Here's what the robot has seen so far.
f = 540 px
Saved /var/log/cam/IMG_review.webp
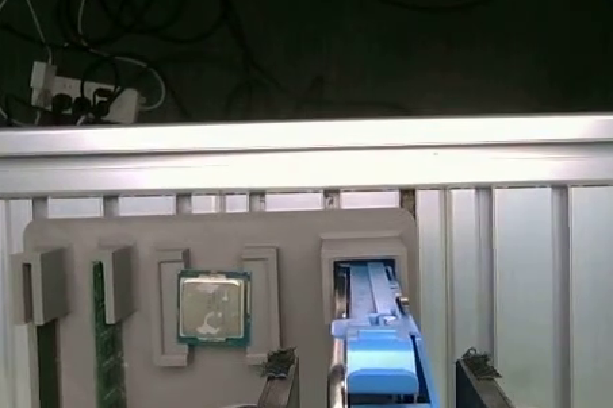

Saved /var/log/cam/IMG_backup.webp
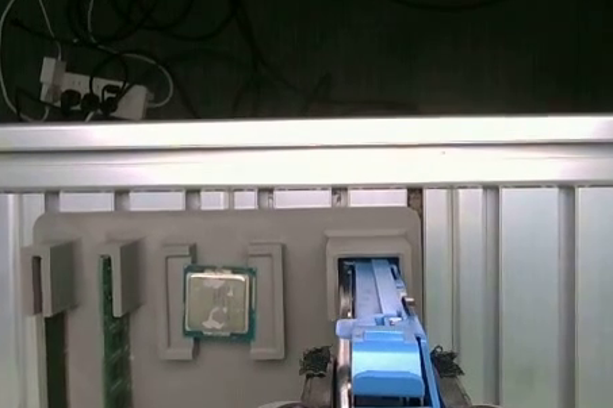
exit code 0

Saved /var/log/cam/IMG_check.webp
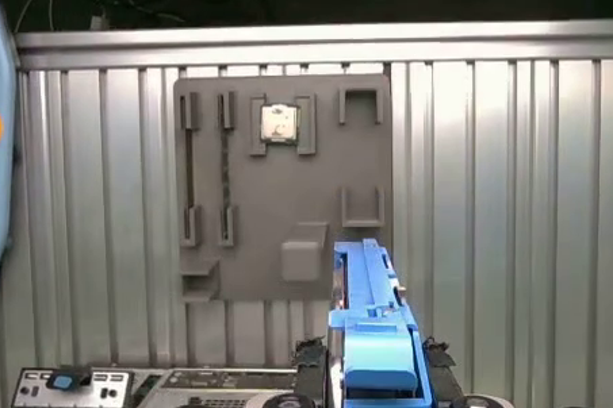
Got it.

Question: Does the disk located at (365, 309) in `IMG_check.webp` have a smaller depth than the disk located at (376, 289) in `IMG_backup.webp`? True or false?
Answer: True.

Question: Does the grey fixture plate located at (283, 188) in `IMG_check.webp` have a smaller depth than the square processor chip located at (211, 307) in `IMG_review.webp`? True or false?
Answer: False.

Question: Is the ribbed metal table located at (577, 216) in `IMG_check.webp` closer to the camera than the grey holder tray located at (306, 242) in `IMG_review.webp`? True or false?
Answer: False.

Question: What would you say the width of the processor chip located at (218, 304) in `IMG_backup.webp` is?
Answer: 3.6 centimeters.

